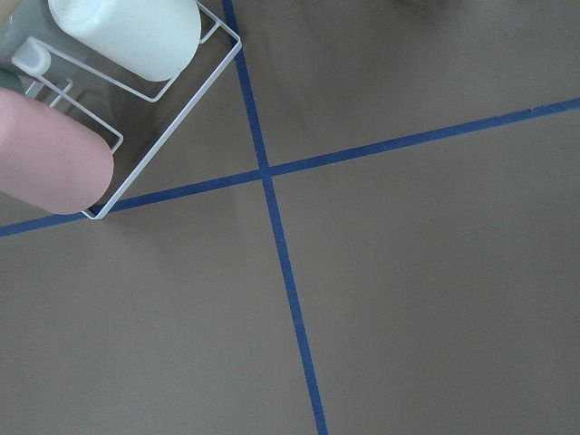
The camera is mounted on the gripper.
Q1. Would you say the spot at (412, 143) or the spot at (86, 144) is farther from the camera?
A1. The spot at (412, 143) is further away.

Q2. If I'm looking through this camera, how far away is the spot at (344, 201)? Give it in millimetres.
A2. It's about 418 mm away.

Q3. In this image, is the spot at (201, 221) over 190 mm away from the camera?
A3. yes

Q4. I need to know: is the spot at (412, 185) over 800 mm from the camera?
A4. no

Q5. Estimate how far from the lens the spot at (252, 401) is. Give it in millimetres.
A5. Estimated at 425 mm.

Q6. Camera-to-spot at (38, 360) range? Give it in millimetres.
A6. Depth: 429 mm.

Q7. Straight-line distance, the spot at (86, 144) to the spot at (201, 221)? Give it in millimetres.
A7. That's roughly 132 mm.

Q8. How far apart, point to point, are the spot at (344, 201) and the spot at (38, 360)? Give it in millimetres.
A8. Around 351 mm.

